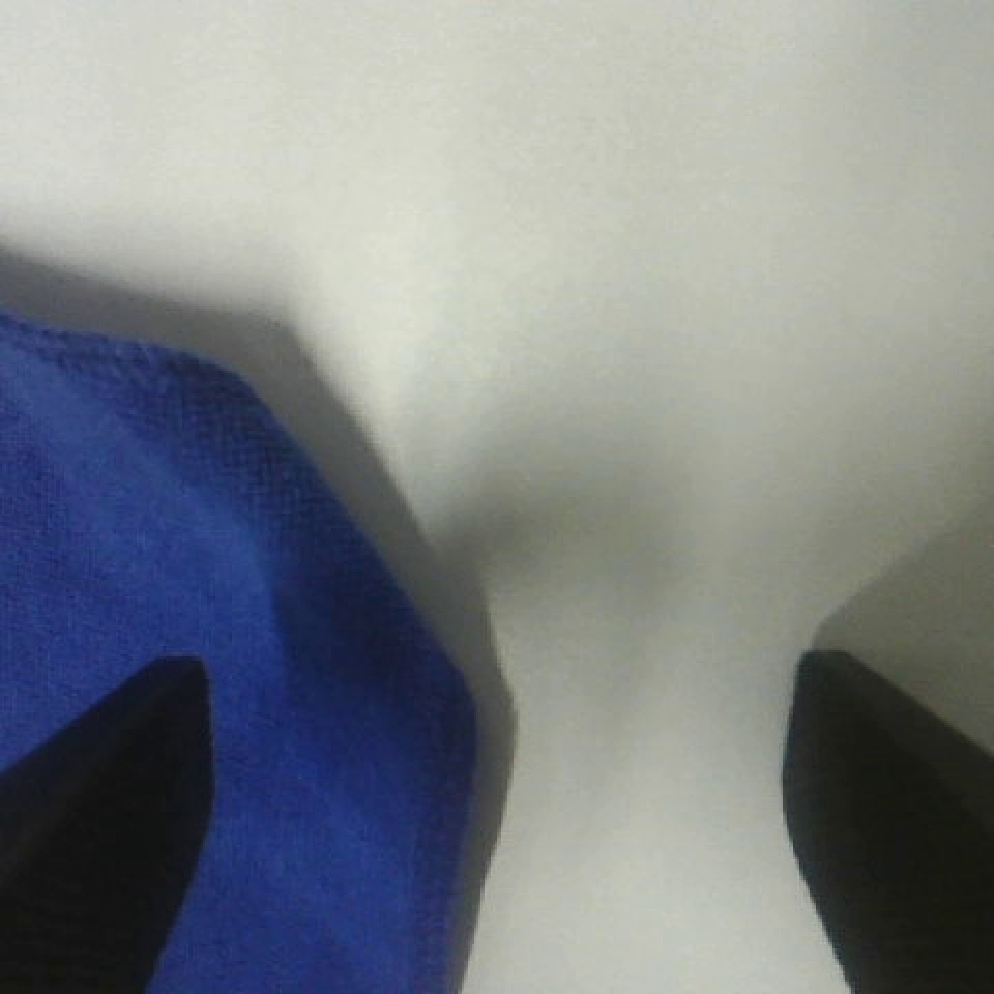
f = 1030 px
Q1. Relative to the gripper, how far over to the left or right is the cloth located at (63,622) (m)?
A1. left 0.066 m

Q2. Tool tip moves 0.02 m along its heading. Still short of the cloth located at (63,622) afterwards? Yes or no?
A2. yes

